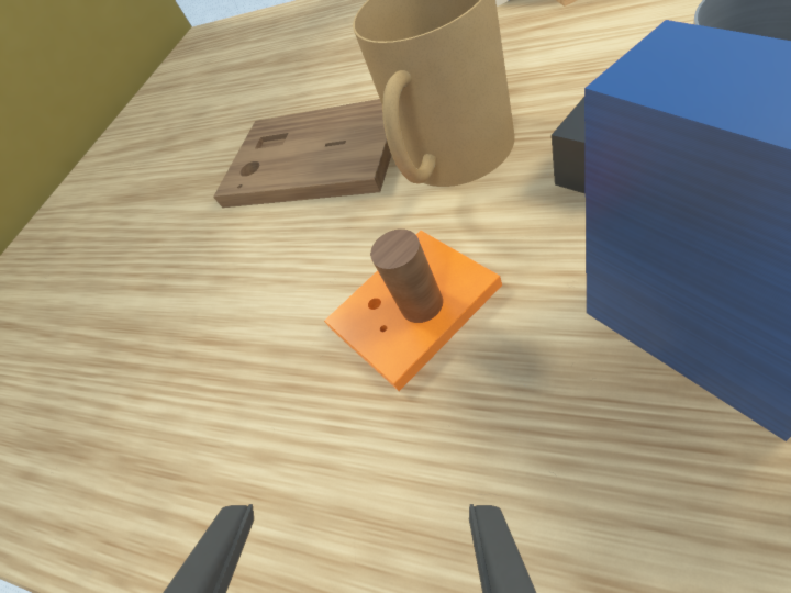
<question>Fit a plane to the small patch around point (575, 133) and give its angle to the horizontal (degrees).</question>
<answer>1</answer>
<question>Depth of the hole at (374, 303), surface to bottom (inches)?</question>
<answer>0.3</answer>
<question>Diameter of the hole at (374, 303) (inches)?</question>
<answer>0.4</answer>
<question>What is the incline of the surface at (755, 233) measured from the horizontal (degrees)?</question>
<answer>90</answer>
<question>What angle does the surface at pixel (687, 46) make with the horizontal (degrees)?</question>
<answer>0</answer>
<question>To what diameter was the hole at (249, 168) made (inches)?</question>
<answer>0.8</answer>
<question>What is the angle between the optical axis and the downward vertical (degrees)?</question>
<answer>40</answer>
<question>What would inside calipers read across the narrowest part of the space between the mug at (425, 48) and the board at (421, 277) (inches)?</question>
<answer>1.3</answer>
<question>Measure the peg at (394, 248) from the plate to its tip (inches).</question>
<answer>2.1</answer>
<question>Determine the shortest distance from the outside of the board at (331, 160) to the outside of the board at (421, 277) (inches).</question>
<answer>2.8</answer>
